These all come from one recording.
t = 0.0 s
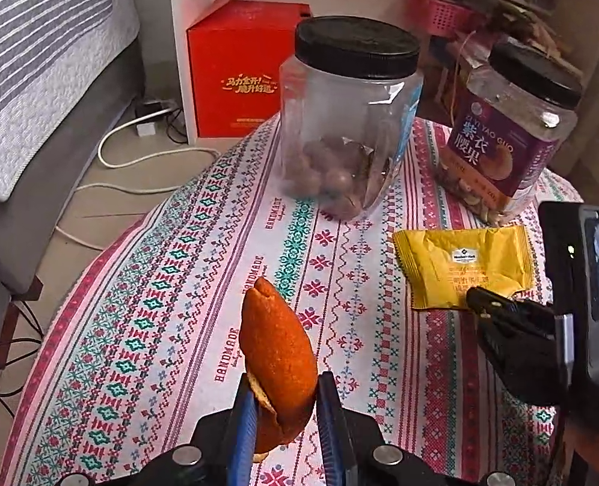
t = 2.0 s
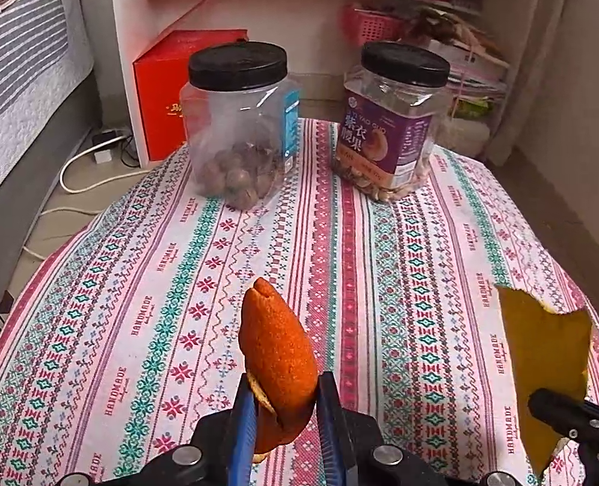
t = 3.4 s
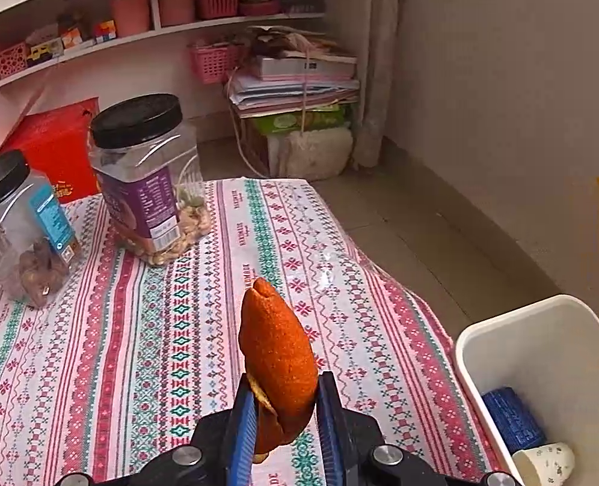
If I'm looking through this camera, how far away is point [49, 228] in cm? 33.3 cm
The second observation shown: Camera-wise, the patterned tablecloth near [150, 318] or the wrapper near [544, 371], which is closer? The wrapper
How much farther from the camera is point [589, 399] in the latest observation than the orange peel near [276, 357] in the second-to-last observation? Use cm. 22.2 cm
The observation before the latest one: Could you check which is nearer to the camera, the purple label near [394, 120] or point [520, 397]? Point [520, 397]
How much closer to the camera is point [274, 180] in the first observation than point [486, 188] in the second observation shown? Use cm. 10.2 cm
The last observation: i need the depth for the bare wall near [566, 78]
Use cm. 49.6 cm
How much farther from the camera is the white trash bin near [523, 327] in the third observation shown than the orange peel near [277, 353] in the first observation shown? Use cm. 25.6 cm
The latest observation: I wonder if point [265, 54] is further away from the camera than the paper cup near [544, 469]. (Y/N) Y
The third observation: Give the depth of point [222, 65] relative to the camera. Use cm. 96.4 cm
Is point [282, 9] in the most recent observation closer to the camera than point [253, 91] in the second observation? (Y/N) N
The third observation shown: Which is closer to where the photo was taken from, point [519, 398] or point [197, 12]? Point [519, 398]
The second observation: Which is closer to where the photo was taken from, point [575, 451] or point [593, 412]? Point [593, 412]
